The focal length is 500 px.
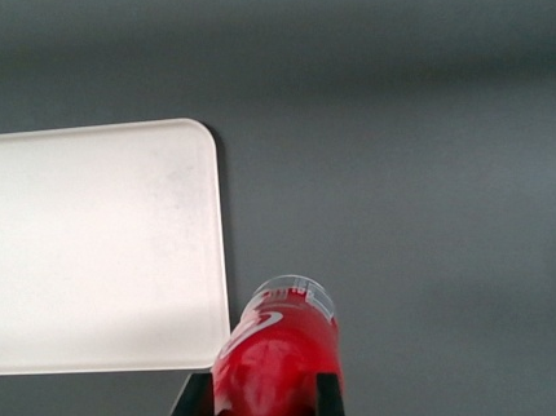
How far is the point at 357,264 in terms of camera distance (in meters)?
0.53

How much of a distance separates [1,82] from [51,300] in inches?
9.80

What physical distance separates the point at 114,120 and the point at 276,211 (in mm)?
202

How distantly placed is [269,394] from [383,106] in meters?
0.43

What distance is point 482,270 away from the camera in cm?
51.2

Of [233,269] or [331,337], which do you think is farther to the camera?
[233,269]

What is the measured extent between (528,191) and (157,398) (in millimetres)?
457

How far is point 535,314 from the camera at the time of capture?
0.51 metres

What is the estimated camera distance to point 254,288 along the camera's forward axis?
53.6 centimetres

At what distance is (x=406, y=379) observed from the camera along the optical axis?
0.52 meters

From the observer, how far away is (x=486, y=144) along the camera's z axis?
1.675 feet

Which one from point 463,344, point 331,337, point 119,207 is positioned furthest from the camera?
point 119,207

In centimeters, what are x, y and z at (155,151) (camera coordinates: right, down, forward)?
(-13.2, -6.0, 54.5)

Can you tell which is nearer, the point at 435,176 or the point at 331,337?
the point at 331,337

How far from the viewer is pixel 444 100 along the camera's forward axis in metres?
0.51

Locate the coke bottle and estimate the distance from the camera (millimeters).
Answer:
(272, 374), 149 millimeters

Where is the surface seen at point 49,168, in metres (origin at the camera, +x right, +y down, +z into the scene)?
(-0.253, -0.043, 0.557)

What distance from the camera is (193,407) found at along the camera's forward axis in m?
0.13
